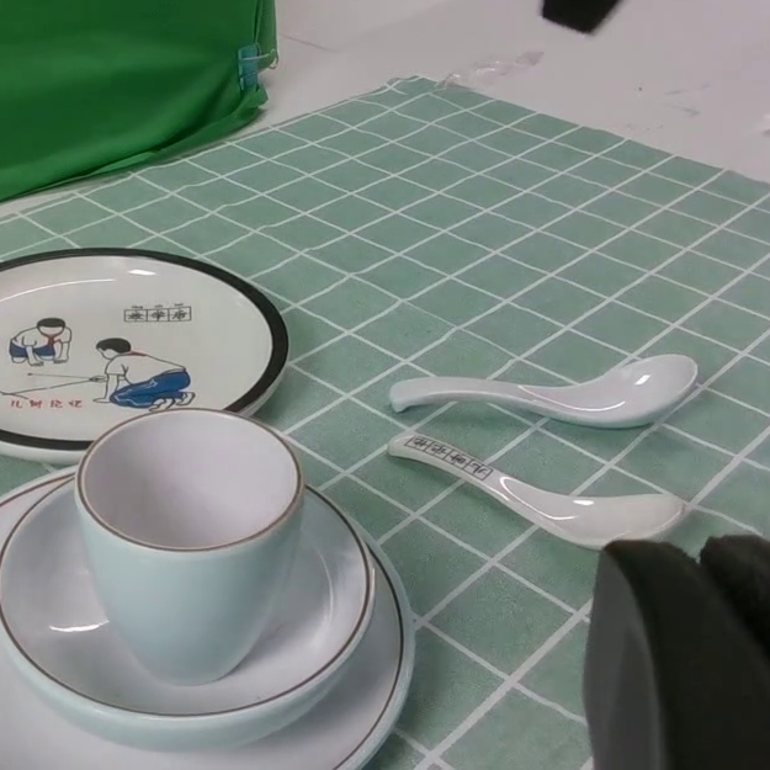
the pale blue handleless cup at 191,476 breadth: 6.7 centimeters
Distance (the pale round plate at 77,340, the pale blue handleless cup at 191,476): 21.3 centimeters
